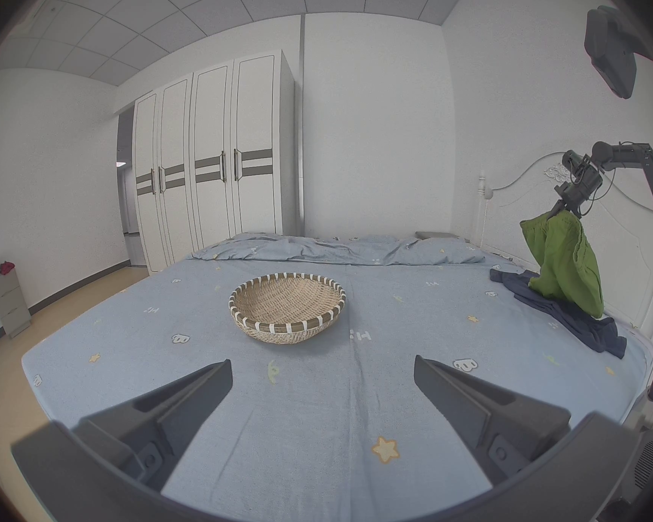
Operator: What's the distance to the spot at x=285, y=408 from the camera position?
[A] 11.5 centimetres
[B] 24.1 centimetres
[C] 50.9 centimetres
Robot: [B] 24.1 centimetres
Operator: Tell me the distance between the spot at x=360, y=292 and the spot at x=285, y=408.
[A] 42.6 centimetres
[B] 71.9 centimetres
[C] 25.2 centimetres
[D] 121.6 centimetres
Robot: [A] 42.6 centimetres
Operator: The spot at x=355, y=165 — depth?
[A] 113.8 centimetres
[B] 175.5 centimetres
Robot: [B] 175.5 centimetres
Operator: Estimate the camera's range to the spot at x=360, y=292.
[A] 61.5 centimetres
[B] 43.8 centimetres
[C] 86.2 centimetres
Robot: [A] 61.5 centimetres
